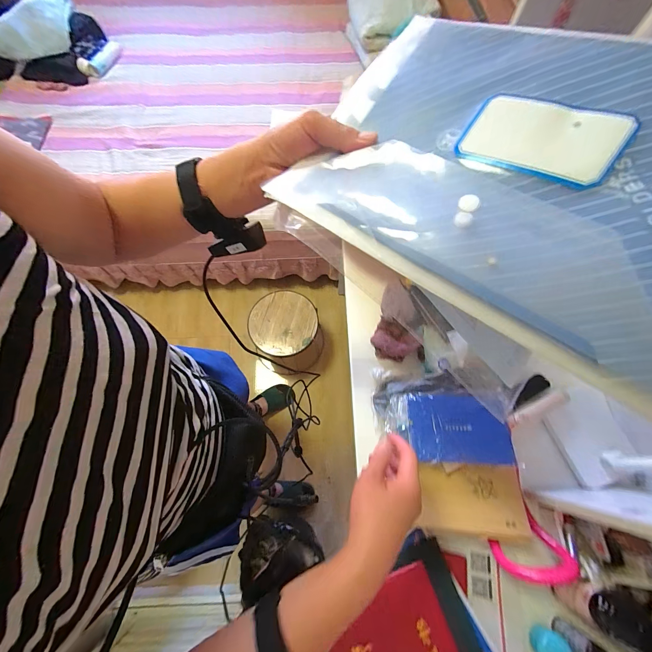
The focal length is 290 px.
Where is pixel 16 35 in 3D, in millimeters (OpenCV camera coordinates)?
(-1362, -1276, 1253)

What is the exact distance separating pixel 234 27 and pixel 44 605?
7.743ft

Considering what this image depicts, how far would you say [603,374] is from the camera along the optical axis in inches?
5.87

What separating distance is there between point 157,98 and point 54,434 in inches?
68.33

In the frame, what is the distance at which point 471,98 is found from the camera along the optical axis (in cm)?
22.6

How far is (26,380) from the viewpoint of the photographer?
163 millimetres

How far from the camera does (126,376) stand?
0.236 meters

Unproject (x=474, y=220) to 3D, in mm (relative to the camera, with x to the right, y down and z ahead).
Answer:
(101, -72, 194)

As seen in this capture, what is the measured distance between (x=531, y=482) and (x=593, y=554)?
0.406 ft

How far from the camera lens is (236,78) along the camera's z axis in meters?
1.394

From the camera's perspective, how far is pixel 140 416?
0.799ft

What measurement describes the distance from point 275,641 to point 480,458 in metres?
0.386

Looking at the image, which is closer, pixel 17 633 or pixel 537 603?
pixel 17 633

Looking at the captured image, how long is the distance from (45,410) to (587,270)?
12.97 inches

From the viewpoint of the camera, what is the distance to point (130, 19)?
5.247ft

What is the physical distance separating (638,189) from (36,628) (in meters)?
0.428

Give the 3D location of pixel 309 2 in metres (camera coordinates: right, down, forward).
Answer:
(-0.089, -1.742, 1.534)

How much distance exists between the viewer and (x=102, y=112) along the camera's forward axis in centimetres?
131.6

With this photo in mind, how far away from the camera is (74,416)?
0.187 metres

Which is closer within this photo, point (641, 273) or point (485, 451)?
point (641, 273)

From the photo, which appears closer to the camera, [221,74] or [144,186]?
[144,186]

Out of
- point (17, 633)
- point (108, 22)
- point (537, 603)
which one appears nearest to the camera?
point (17, 633)

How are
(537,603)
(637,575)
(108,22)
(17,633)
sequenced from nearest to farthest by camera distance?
(17,633) → (637,575) → (537,603) → (108,22)
